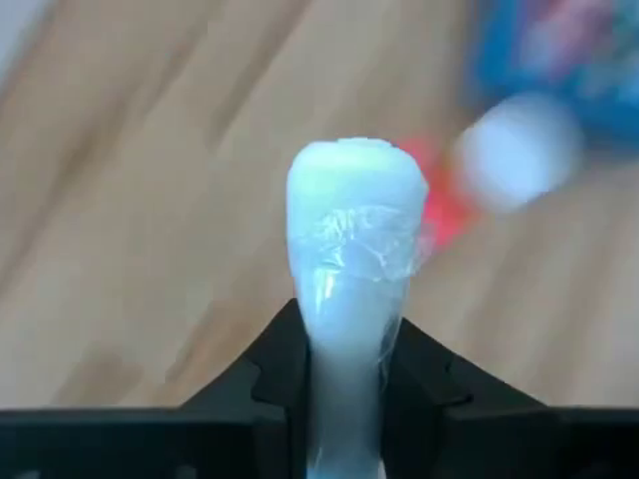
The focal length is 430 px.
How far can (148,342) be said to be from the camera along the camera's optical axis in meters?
0.250

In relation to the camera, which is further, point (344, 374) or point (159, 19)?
point (159, 19)

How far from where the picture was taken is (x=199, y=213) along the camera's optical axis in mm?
269

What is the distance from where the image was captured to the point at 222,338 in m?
0.260

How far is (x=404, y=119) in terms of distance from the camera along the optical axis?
312 millimetres

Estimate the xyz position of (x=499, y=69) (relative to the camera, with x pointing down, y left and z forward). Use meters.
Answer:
(-0.117, -0.123, 0.303)

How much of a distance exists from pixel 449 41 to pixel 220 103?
18.0 cm

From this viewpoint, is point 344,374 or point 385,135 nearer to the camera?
point 344,374

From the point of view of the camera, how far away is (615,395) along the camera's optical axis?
31.3 centimetres

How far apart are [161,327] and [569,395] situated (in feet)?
0.917

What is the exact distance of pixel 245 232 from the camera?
274 millimetres

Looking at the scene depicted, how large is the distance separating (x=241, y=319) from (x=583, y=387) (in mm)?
245

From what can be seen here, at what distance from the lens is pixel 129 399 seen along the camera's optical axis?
9.56 inches

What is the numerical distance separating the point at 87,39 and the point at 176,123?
7.9 cm

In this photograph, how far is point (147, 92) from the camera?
10.75 inches

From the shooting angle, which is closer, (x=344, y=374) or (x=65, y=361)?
(x=344, y=374)

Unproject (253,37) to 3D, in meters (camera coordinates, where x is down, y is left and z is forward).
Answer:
(-0.139, 0.046, 0.296)
